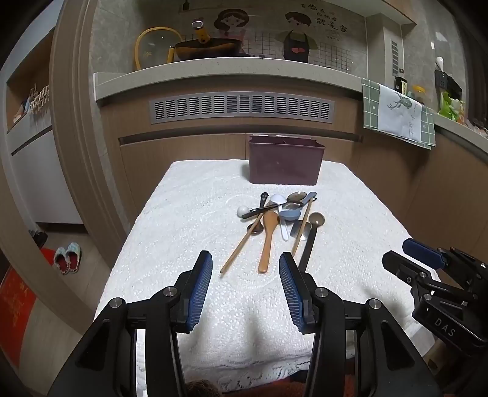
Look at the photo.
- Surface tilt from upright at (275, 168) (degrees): 1°
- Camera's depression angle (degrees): 32°
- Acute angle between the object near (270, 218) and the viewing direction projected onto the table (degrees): 7°
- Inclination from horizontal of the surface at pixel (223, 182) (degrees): 0°
